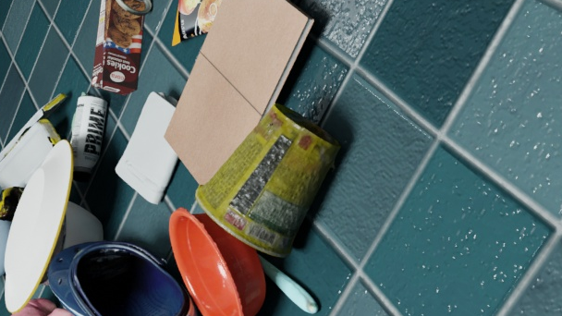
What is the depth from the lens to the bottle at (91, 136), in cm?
115.4
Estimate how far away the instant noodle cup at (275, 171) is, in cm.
73.8
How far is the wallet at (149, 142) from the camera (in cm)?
98.9
